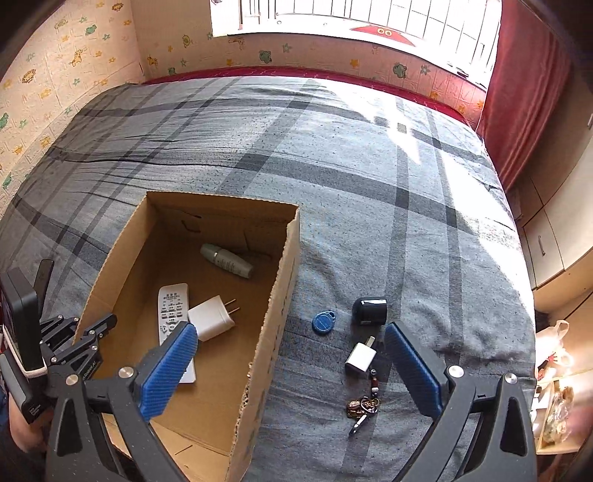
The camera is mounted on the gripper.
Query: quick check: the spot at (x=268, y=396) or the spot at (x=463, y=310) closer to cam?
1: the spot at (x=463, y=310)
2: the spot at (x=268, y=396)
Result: 2
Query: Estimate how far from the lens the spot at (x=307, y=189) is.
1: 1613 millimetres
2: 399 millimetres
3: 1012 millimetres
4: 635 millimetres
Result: 2
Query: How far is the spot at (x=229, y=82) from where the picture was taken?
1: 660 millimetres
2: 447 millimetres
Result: 1
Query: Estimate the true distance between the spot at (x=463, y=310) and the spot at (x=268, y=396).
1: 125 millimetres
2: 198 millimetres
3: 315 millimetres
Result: 3
